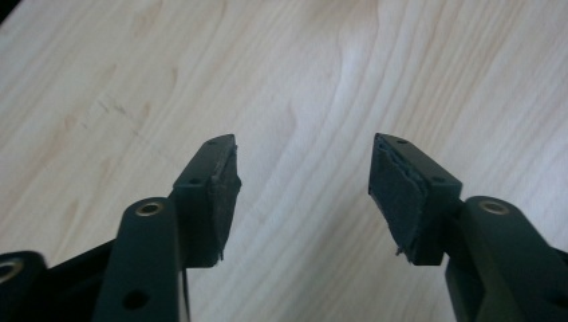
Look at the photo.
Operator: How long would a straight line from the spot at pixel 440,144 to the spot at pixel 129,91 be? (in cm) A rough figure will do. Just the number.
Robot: 22
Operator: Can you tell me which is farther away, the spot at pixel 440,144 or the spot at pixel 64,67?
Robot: spot at pixel 64,67
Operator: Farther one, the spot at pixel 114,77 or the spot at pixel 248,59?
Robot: spot at pixel 114,77
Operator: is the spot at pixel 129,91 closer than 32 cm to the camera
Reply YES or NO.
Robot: YES.
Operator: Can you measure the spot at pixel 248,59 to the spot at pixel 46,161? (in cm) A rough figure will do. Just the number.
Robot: 18
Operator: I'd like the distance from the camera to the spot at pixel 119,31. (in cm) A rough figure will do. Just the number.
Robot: 25
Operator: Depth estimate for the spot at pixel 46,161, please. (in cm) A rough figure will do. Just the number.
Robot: 22
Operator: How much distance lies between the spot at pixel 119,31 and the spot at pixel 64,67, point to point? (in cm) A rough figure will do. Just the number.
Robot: 6
